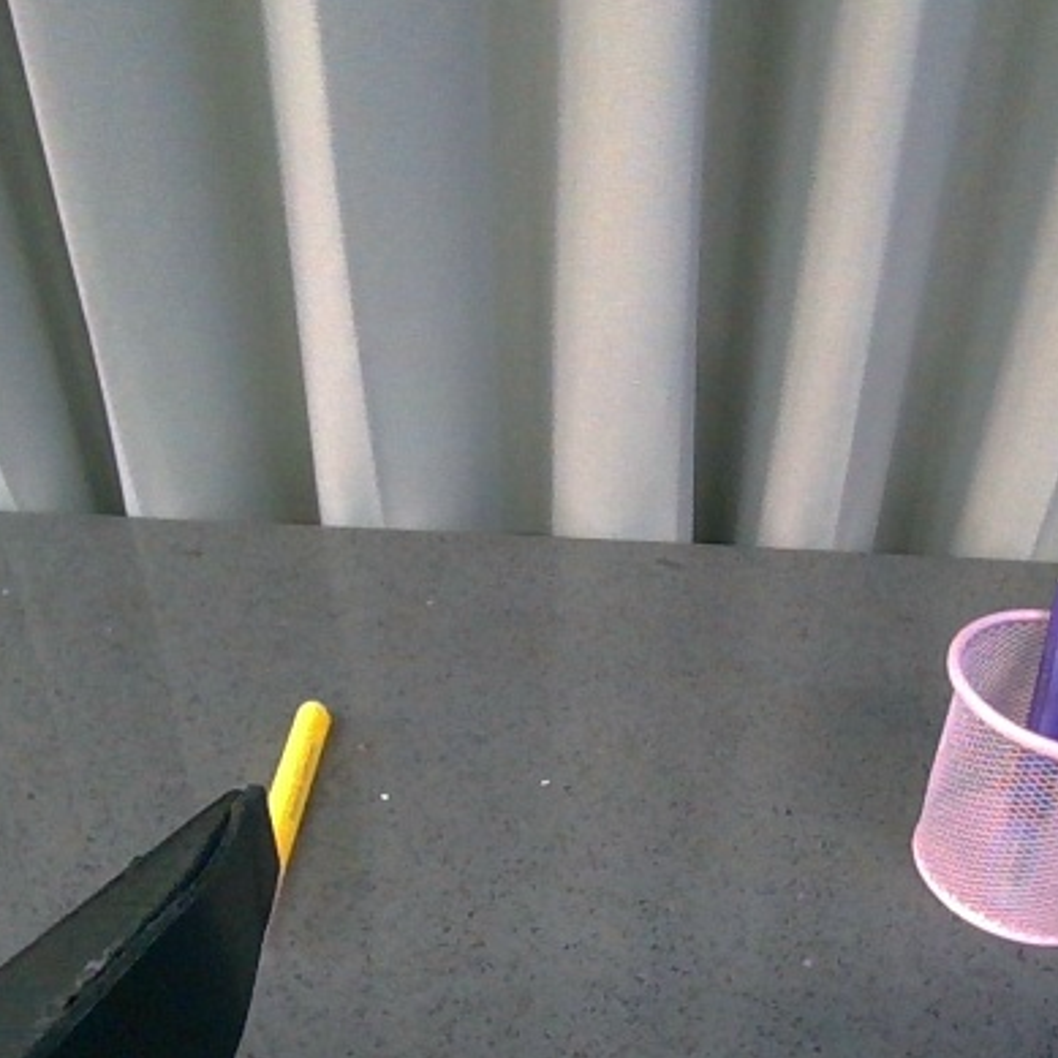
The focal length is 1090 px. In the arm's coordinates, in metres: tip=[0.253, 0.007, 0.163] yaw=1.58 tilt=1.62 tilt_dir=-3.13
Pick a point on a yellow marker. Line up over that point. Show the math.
Yellow marker: at (297, 776)
Spot straight below the gripper: below the image
Gap right in the image: about -0.130 m
Gap up in the image: about 0.292 m
Image right, in the arm's axes = (cos(yaw), sin(yaw)) = (cos(1.58), sin(1.58)) = (-0.009, 1.000)
Image up, in the arm's axes = (-sin(yaw), cos(yaw)) = (-1.000, -0.009)
Move = gap right * image right + gap up * image up = -0.130 * (-0.009, 1.000) + 0.292 * (-1.000, -0.009) = (-0.291, -0.133) m
New position = tip + move = (0.253, 0.007) + (-0.291, -0.133) = (-0.038, -0.126) m
Length of the move = sqrt((-0.291)^2 + (-0.133)^2) = 0.320 m
Already lined up (within 0.02 m)? 0.320 >= 0.02, so no
